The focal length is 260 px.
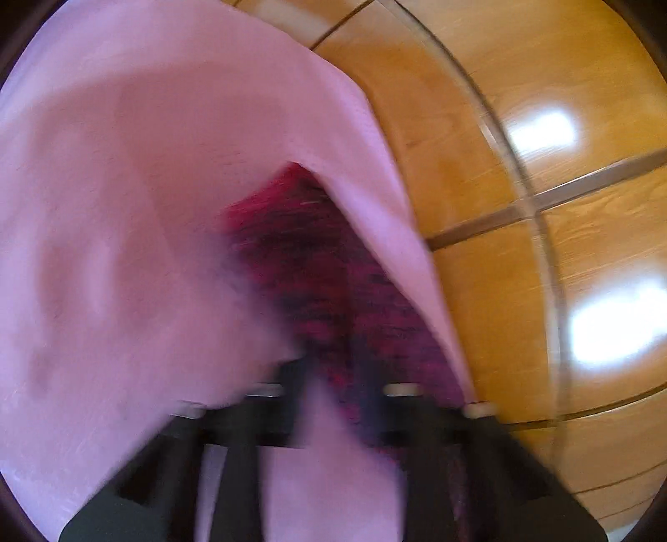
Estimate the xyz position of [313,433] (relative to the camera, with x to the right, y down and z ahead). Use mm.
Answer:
(-13, 95, 133)

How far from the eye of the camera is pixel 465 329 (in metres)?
0.352

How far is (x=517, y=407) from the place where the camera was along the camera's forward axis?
326mm

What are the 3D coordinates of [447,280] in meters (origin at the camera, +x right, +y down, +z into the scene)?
(0.161, 0.008, 0.345)

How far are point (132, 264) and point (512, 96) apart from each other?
37.8 cm

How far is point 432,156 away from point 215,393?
1.101 feet

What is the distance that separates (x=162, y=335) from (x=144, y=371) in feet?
0.064

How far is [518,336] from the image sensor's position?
0.982 feet

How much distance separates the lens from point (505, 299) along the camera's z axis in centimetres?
29.9

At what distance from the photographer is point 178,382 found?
94 mm

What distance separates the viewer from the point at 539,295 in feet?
0.869

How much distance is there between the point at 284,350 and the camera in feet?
0.454

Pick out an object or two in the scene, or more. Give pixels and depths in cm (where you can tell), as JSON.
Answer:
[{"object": "pink sheet", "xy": [125, 209], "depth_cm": 9.3}, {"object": "red sleeve cloth", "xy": [300, 250]}]

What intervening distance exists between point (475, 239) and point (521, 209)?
0.077 m

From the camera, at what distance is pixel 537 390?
11.65 inches

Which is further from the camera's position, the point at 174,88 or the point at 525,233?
the point at 525,233

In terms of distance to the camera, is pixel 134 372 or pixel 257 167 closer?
pixel 134 372

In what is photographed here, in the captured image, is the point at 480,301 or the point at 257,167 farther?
the point at 480,301
